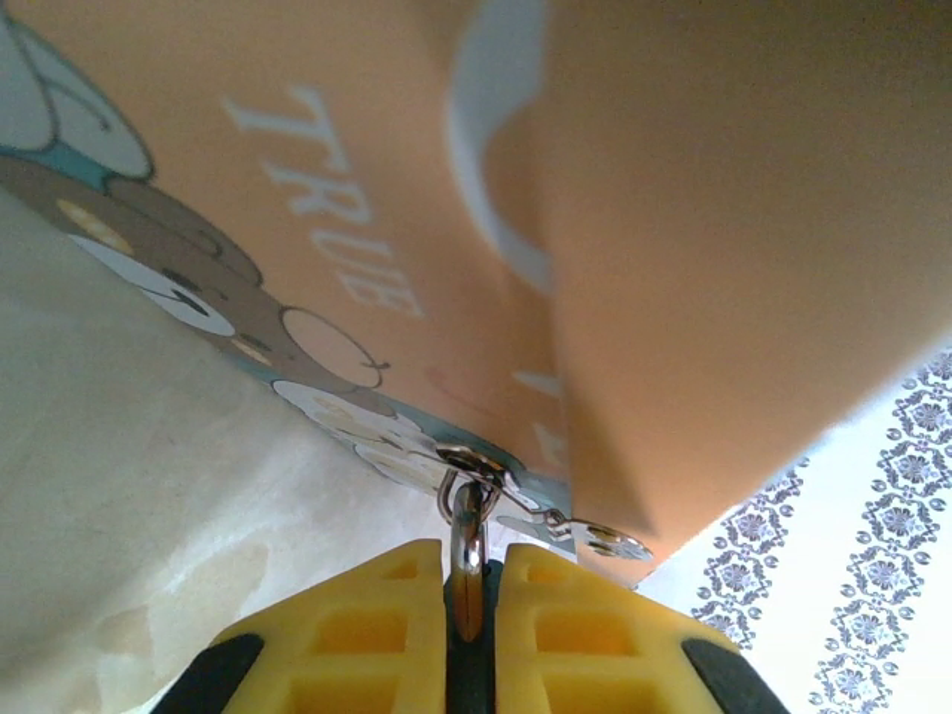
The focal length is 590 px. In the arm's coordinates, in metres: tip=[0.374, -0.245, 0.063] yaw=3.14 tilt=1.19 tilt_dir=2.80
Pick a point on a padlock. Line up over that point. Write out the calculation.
Padlock: pixel (469, 524)
Spot straight below the gripper: (238, 478)
Gap right in the picture ≈ 0.001 m
Gap up in the picture ≈ 0.015 m (as if seen from straight overhead; perspective puts the point's pixel below the landing spot)
Picture right, in the arm's axes = (cos(yaw), sin(yaw)) = (cos(3.14), sin(3.14)) = (-1.000, 0.002)
Picture up, in the arm's axes = (-sin(yaw), cos(yaw)) = (-0.002, -1.000)
Move = gap right · picture right + gap up · picture up = 0.001 · (-1.000, 0.002) + 0.015 · (-0.002, -1.000) = (-0.001, -0.015) m
New position = tip + move = (0.374, -0.245) + (-0.001, -0.015) = (0.373, -0.260) m
Distance to move = √((-0.001)² + (-0.015)²) = 0.015 m
Lined up already (within 0.02 m)? 0.015 < 0.02, so yes
